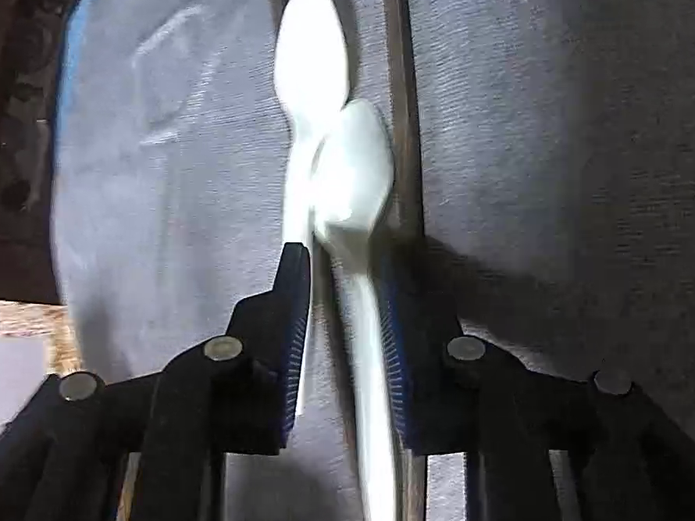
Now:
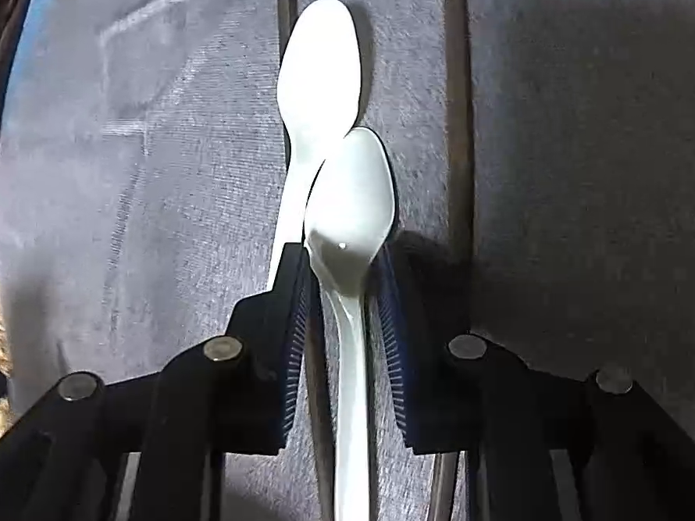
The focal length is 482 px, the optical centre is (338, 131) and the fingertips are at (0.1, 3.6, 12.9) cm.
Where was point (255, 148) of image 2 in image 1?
[268, 129]
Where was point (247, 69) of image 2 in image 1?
[254, 60]
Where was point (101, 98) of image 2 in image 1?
[137, 115]
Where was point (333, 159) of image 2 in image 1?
[334, 133]
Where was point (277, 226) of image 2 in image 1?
[286, 207]
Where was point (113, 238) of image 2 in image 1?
[159, 239]
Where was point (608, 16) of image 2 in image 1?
out of view
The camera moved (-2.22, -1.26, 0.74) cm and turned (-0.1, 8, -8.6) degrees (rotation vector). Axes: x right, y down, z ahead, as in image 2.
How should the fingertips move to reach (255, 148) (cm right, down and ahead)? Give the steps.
Match in image 1: (268, 129)
Lens distortion: small
Without the rotation = (268, 129) rotated by (0.1, -8, 8.6) degrees = (199, 112)
Parallax in x = 199 - 255 = -56 px
Pixels from centre = 199 - 338 = -139 px
Depth = (focal length * move right - pixels from centre * move ahead) / parallax = (482 * (-2.22) - (-139) * 0.74) / (-56) = (-1070.04 - (-102.86)) / (-56) = -967.18 / (-56) = 17.3 cm
Right of the camera = (x - centre x) * depth / focal length = (255 - 338) * 17.3 / 482 = -3.0 cm
Down from the camera = (y - centre y) * depth / focal length = (148 - 131) * 17.3 / 482 = 0.6 cm
Offset = (right, down, depth) - fingertips = (-3.0, 0.6, 17.3) - (0.1, 3.6, 12.9) = (-3.1, -3.0, 4.4) cm
Would the fingertips close on that exact spot? no
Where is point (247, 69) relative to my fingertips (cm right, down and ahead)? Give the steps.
Match in image 1: (254, 60)
Lens distortion: small
Without the rotation = (254, 60) rotated by (0.1, -8, 8.6) degrees = (195, 39)
Parallax in x = 195 - 247 = -52 px
Pixels from centre = 195 - 338 = -143 px
Depth = (focal length * move right - pixels from centre * move ahead) / parallax = (482 * (-2.22) - (-143) * 0.74) / (-52) = (-1070.04 - (-105.82)) / (-52) = -964.22 / (-52) = 18.5 cm
Right of the camera ~ -3.6 cm
Down from the camera ~ -2.5 cm
Offset = (right, down, depth) - fingertips = (-3.6, -2.5, 18.5) - (0.1, 3.6, 12.9) = (-3.7, -6.1, 5.6) cm
Would the fingertips close on that exact spot? no
